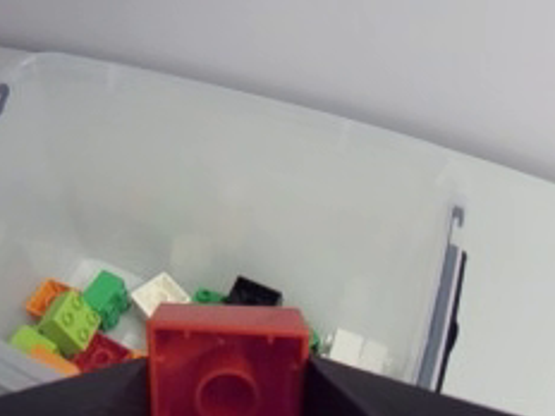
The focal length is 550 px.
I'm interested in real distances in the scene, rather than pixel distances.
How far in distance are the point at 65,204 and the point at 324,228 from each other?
0.20m

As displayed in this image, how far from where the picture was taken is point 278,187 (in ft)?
1.03

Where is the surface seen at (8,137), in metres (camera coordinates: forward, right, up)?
(0.314, -0.170, 0.046)

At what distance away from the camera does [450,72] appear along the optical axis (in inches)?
20.18

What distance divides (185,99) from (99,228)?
14.8 centimetres

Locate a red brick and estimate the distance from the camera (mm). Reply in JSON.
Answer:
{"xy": [226, 386], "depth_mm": 99}

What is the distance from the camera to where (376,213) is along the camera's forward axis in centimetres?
30.1

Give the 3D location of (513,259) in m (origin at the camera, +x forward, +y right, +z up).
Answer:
(0.459, 0.214, -0.045)

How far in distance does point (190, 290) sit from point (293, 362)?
12.36 inches

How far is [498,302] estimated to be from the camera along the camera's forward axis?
1.395 ft

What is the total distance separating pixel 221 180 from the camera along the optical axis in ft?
1.07

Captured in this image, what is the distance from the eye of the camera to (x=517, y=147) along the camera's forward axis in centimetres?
54.5

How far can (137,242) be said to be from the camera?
15.32 inches

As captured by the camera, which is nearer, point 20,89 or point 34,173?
point 20,89

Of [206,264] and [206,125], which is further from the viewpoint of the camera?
[206,264]

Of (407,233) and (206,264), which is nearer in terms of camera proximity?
(407,233)

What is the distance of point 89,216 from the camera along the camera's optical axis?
387mm

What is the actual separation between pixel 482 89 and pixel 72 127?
0.39 meters
